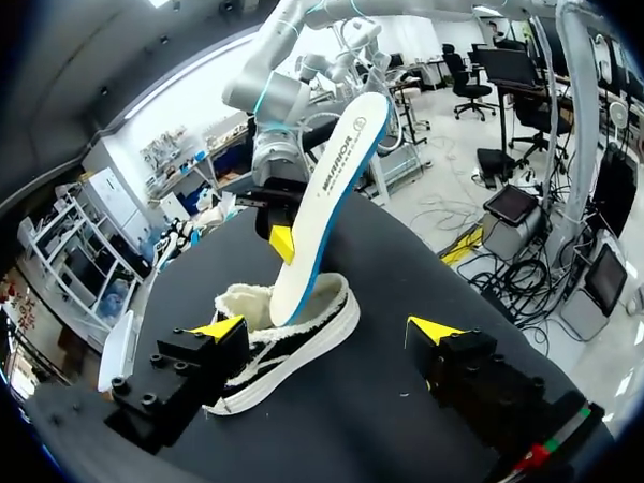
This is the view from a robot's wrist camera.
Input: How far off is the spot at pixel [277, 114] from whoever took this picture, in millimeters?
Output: ~361mm.
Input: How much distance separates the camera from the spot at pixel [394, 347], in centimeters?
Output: ~21.8cm.
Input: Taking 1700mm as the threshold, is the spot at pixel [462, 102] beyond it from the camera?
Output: Yes.
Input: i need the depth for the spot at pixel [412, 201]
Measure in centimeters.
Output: ~158.6cm.
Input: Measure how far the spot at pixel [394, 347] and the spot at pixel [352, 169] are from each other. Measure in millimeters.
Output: ~187mm.
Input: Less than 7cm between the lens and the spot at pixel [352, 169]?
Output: No.
